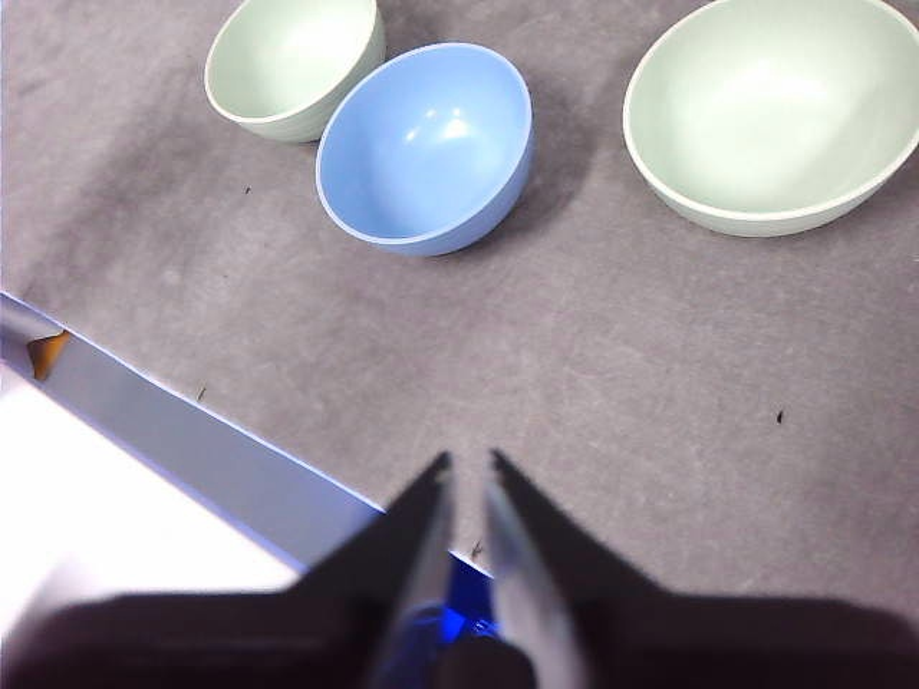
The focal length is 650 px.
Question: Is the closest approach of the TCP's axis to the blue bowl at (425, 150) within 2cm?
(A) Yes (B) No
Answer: (B) No

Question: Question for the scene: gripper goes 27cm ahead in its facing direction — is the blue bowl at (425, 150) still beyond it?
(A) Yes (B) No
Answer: (A) Yes

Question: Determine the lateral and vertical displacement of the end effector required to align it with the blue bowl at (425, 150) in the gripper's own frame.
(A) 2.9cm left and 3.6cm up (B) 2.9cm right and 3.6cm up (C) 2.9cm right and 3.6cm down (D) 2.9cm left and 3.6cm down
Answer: (A) 2.9cm left and 3.6cm up

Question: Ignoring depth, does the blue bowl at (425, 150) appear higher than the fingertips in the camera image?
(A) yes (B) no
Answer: (A) yes

